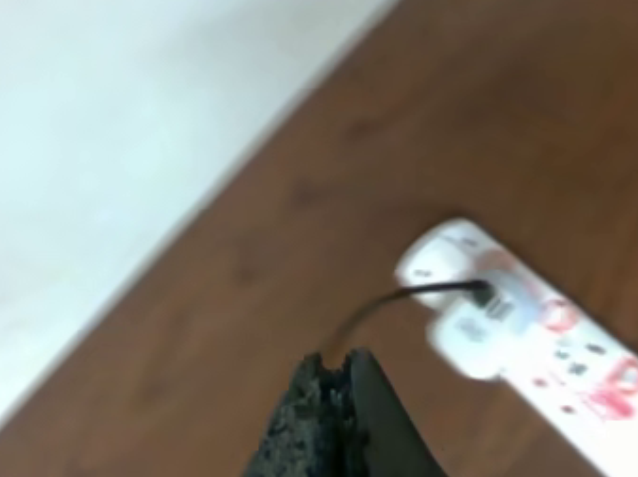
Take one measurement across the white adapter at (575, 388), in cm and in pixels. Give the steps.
Actual size: about 6.8 cm
Opposite edges: (549, 422), (615, 339)
Apparent size = sqrt((615 - 549)^2 + (422 - 339)^2) = 106 px
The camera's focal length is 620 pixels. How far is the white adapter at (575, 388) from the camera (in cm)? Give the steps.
Depth = focal length * actual size / apparent size = 620 * 6.8 / 106 = 39.8 cm
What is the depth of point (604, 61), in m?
0.492
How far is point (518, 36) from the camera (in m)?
0.537
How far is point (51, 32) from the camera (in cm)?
41.7
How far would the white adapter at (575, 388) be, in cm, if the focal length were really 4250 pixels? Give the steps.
Depth = focal length * actual size / apparent size = 4250 * 6.8 / 106 = 272.6 cm
